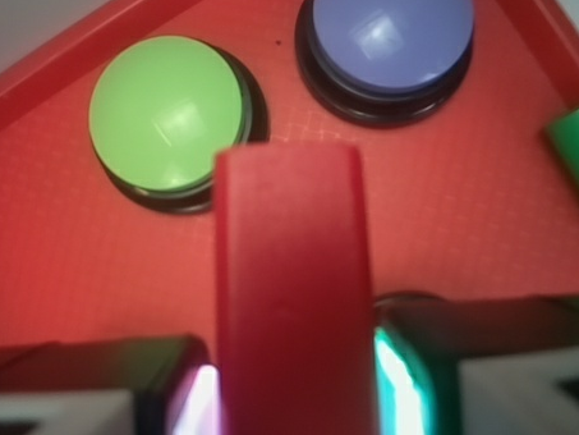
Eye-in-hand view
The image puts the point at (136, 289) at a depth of 0.218 meters.
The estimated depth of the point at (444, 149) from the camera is 0.212 meters.
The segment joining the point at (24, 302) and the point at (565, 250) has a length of 0.284 meters.
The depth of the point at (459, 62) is 0.192 meters.
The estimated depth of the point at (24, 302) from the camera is 0.221 meters.
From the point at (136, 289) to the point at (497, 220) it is 0.188 meters.
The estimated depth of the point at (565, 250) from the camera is 0.207 meters.
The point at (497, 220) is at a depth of 0.209 meters.
